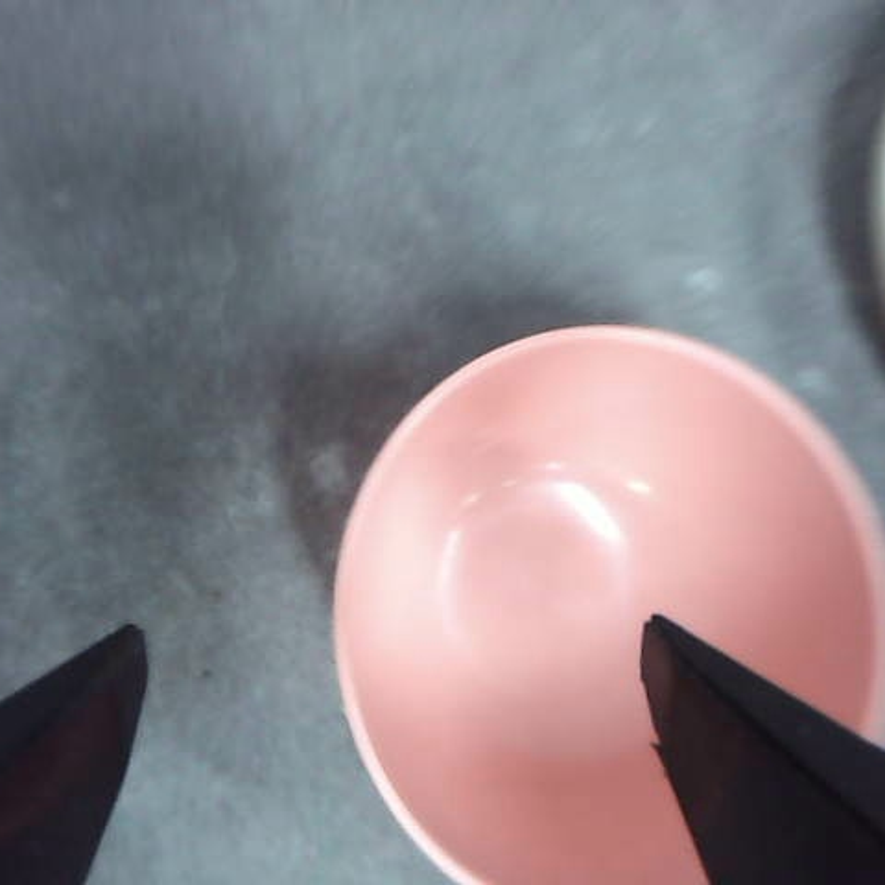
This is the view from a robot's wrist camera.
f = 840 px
Sideways adjustment for the red bowl at (614, 590)? Measure in cm. Use signs: + is right.
Answer: +5.6
Forward distance along the tool axis, fingertips to the red bowl at (614, 590)? Measure in cm.
Answer: 8.9
